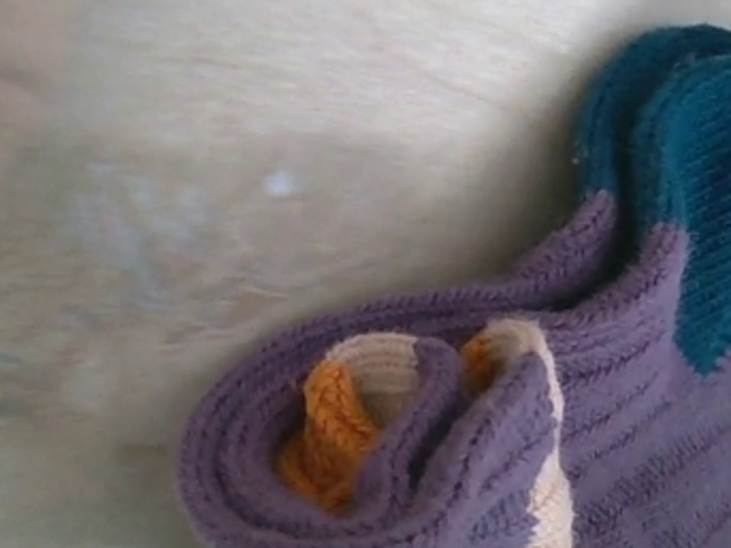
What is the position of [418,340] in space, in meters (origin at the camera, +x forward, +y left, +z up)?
(0.091, -0.006, -0.007)

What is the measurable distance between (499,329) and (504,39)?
37 millimetres

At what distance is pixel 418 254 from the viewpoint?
0.350ft

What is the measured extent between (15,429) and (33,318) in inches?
0.48

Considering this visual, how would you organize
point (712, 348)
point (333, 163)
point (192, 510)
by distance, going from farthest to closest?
point (712, 348) > point (333, 163) > point (192, 510)

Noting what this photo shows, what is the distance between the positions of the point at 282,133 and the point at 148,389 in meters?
0.03

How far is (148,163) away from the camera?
0.08 metres

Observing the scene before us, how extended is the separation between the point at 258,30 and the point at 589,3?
48mm

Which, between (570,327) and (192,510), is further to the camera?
(570,327)

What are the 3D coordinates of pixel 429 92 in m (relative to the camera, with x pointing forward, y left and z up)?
(0.101, -0.007, 0.022)

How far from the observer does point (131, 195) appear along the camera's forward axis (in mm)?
84

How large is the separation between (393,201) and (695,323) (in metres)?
0.05

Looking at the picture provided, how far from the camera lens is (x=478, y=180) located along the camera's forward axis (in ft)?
0.36

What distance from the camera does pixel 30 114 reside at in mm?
77

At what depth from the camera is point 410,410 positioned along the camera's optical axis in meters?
0.09

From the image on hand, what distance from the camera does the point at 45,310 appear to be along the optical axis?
82 mm

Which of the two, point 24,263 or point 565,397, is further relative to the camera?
point 565,397

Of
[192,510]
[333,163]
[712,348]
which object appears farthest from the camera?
[712,348]

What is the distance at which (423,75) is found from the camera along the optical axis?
0.10 meters

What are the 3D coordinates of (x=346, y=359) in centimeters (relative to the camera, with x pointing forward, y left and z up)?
(8.9, 0.2, -0.9)

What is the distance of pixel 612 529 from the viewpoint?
129mm

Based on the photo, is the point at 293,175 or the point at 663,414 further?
the point at 663,414
